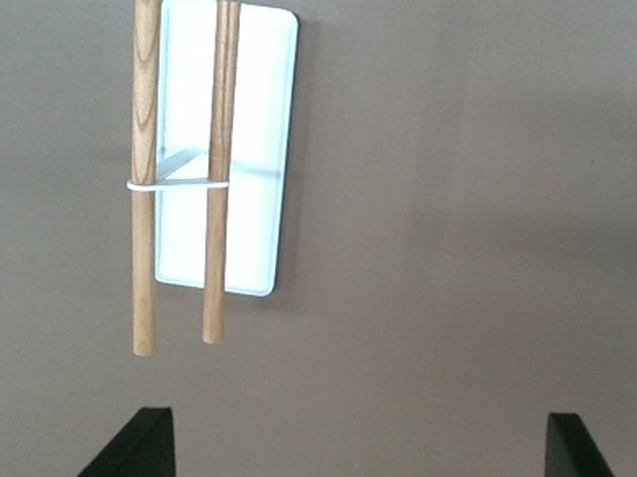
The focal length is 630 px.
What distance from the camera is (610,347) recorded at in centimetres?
53.3

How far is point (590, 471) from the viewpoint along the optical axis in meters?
0.118

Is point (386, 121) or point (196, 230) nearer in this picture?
point (386, 121)

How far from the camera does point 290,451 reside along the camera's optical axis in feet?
2.004

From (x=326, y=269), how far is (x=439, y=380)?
0.144 m

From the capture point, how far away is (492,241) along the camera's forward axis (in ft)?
1.708

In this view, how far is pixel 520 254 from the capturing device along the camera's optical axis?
52.0cm

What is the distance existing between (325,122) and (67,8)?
8.70 inches

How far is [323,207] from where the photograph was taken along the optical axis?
1.753ft

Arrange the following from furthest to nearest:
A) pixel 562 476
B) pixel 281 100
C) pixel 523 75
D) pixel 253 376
1. pixel 253 376
2. pixel 281 100
3. pixel 523 75
4. pixel 562 476

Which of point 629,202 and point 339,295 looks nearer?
point 629,202

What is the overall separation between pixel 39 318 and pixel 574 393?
487 mm

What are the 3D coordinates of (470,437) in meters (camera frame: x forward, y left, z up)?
(0.579, -0.141, -0.184)

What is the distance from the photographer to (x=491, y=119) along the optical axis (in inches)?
19.33

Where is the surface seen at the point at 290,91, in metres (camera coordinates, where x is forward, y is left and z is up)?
(0.504, 0.021, 0.117)

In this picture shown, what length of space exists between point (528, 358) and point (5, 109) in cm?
49.2

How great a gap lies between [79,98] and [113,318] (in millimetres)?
195

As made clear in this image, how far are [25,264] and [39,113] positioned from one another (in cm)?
13.6

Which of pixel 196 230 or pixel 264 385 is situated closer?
pixel 196 230

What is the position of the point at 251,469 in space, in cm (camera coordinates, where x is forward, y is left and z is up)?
(62.3, 6.1, -22.0)

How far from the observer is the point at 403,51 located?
0.486 metres

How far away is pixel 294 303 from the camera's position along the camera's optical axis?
22.24 inches

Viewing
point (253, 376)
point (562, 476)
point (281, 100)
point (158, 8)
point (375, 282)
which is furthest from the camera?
point (253, 376)
